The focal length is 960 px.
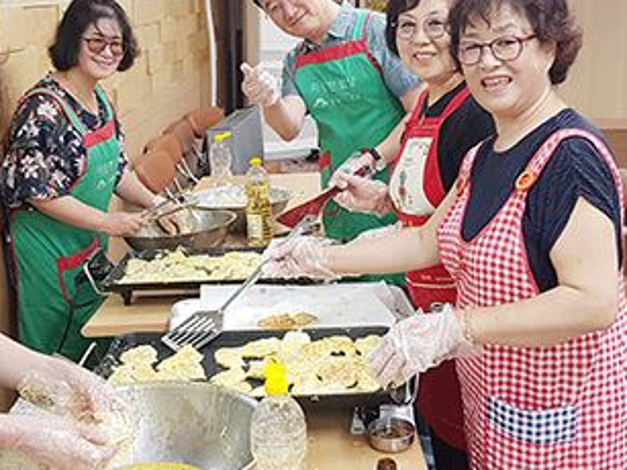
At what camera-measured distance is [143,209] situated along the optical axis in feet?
10.7

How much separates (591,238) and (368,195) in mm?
1077

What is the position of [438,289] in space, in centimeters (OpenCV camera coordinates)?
(28, 12, 217)

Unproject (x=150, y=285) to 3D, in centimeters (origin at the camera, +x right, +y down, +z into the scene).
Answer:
(-43, 13, 251)

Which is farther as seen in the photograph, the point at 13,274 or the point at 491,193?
the point at 13,274

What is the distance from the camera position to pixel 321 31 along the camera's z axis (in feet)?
9.82

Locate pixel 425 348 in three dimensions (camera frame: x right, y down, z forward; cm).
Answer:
(19, 19, 164)

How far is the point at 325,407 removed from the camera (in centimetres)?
179

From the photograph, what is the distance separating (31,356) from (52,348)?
1.16 m

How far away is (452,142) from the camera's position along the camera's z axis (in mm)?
2098

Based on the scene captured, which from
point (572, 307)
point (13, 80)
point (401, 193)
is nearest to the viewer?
point (572, 307)

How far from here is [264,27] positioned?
21.7 ft

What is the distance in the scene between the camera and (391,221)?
2.84 m

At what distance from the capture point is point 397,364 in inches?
65.3

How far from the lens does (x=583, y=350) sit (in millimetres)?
1639

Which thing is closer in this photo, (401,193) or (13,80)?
(401,193)

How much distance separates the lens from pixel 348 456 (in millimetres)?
1692

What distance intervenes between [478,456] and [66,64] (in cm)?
168

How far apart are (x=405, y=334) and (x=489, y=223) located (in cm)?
24

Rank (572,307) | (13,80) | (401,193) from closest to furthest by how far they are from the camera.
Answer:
(572,307) → (401,193) → (13,80)

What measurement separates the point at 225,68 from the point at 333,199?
470 centimetres

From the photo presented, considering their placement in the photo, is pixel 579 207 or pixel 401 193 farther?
pixel 401 193

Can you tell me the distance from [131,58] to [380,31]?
77 centimetres
